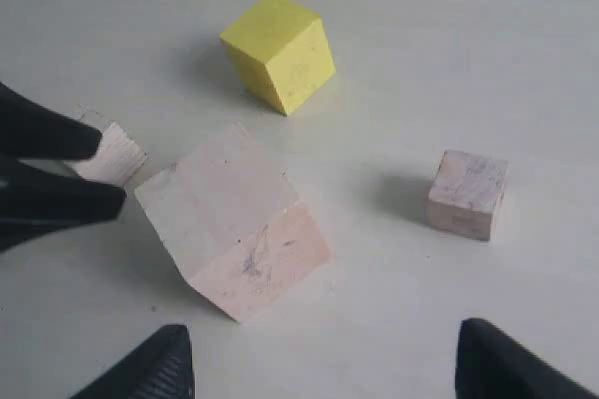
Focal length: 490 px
As shown by the wrist cam, the gripper reaches the yellow cube seen at 276,44 in aim by moving up.
To be in line with the yellow cube seen at 276,44, the fingertips should slide 29 mm to the left.
Seen from the camera, the large block seen at 236,229 lies at a depth of 270 mm.
The side-to-side move that centers the gripper on the large block seen at 236,229 is 45 mm to the left.
With the gripper as reference, the smallest cube seen at 467,190 sits to the right.
